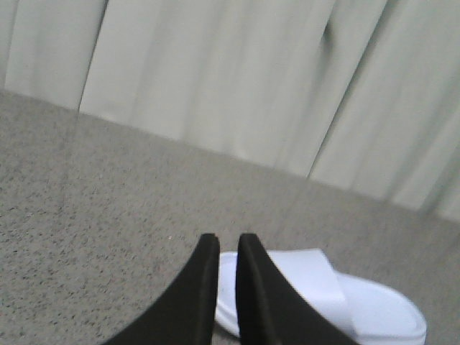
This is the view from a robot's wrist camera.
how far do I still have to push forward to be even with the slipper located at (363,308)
181 millimeters
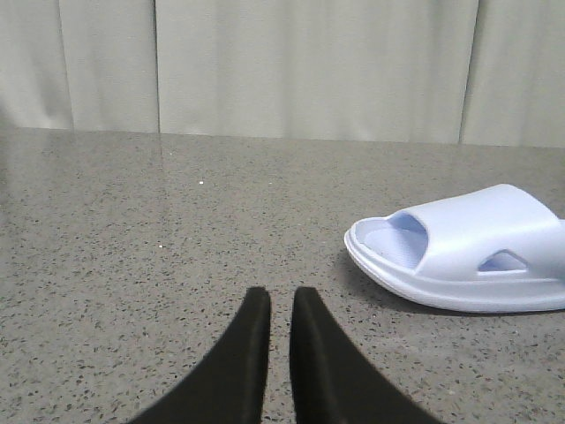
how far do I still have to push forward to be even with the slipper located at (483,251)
134 millimeters
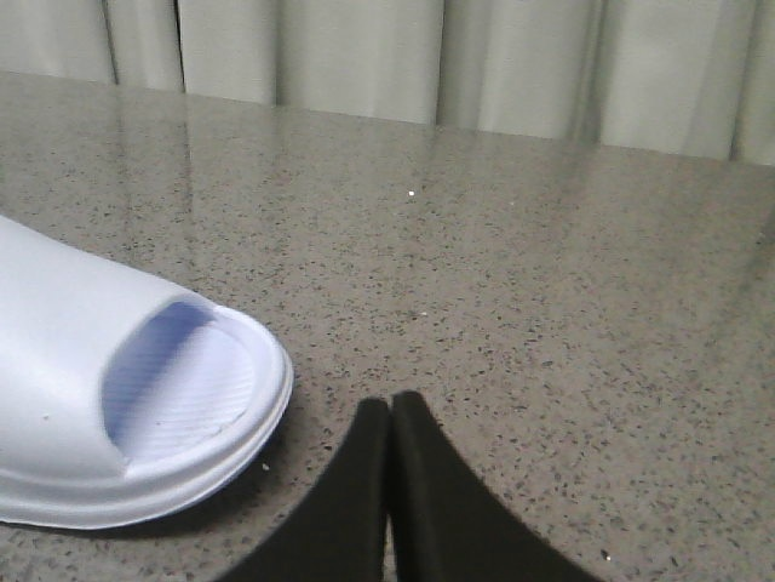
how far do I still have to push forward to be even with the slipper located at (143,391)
67 millimeters
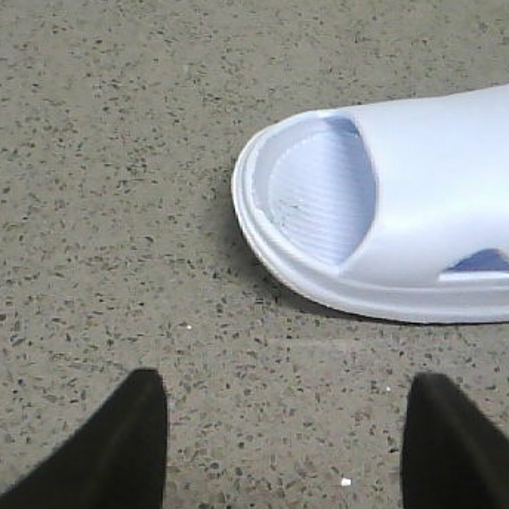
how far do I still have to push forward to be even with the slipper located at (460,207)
143 millimeters
